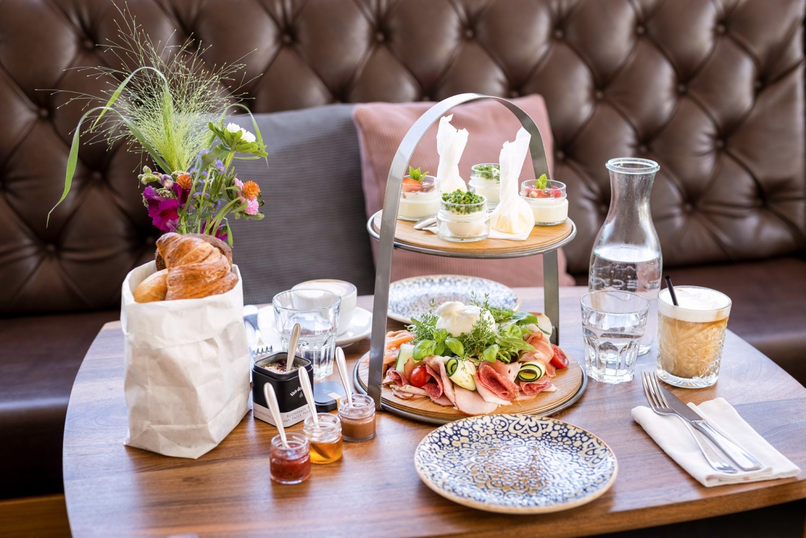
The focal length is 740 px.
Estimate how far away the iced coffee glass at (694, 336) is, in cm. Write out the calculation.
Edges: (692, 285), (693, 388)
True span ≈ 18.5 cm
Apparent span = sqrt((693 - 692)^2 + (388 - 285)^2) = 103 px
Distance from the camera = focal length * true span / apparent span = 740 * 18.5 / 103 = 132.9 cm
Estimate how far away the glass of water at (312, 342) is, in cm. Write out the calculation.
Edges: (314, 289), (314, 380)
True span ≈ 16.6 cm
Apparent span = 380 - 289 = 91 px
Distance from the camera = focal length * true span / apparent span = 740 * 16.6 / 91 = 135.0 cm
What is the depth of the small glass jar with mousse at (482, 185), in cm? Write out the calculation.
Edges: (492, 163), (492, 208)
True span ≈ 8.8 cm
Apparent span = 208 - 163 = 45 px
Distance from the camera = focal length * true span / apparent span = 740 * 8.8 / 45 = 144.7 cm
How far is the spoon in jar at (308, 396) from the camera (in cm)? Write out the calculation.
Edges: (301, 366), (316, 426)
True span ≈ 9.6 cm
Apparent span = sqrt((316 - 301)^2 + (426 - 366)^2) = 62 px
Distance from the camera = focal length * true span / apparent span = 740 * 9.6 / 62 = 114.6 cm
